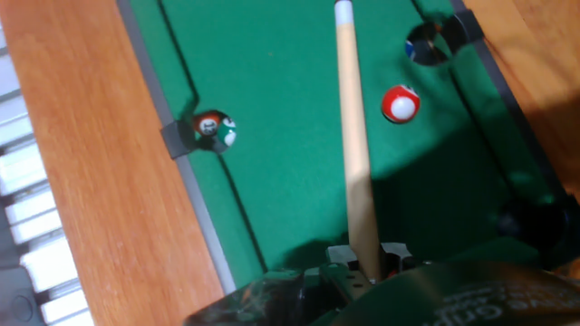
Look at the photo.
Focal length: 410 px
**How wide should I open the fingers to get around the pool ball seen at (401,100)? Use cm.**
2.5

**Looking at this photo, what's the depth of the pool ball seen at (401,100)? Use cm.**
27.5

